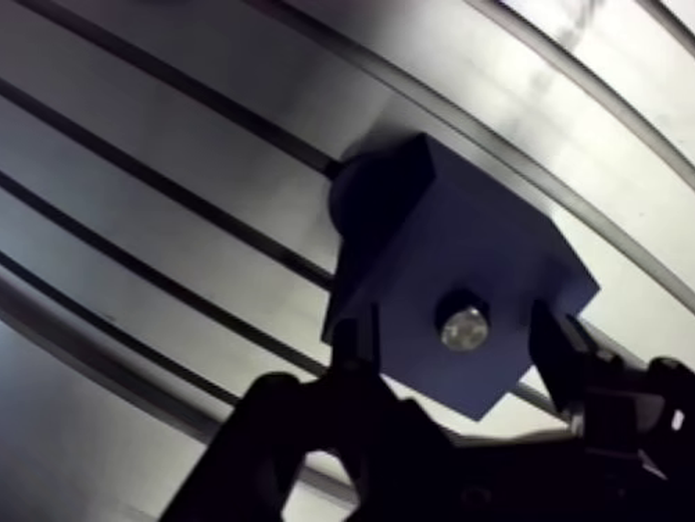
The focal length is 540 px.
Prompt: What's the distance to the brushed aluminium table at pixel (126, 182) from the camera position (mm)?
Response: 248 millimeters

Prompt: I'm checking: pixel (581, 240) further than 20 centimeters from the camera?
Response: yes

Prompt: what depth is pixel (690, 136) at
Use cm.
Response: 21.4 centimeters

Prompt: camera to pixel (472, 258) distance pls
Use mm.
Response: 175 millimeters

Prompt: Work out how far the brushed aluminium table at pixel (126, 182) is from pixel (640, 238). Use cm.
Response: 25.8 centimeters

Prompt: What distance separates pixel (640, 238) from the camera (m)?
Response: 0.239 meters

